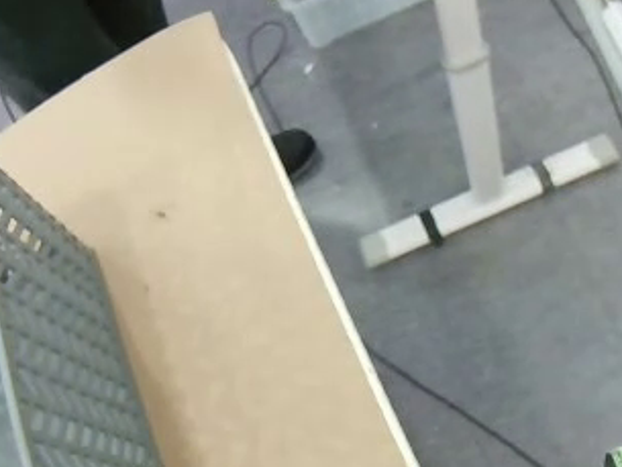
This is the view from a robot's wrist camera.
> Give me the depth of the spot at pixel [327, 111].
approx. 1554 mm
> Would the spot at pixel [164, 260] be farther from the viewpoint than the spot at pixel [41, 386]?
yes
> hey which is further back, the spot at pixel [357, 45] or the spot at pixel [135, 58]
the spot at pixel [357, 45]
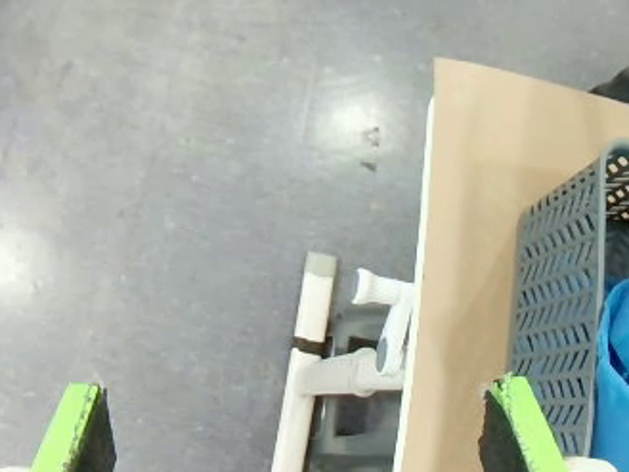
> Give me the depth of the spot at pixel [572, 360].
approx. 409 mm
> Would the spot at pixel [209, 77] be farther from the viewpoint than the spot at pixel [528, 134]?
yes
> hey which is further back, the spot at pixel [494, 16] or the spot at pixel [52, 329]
the spot at pixel [494, 16]
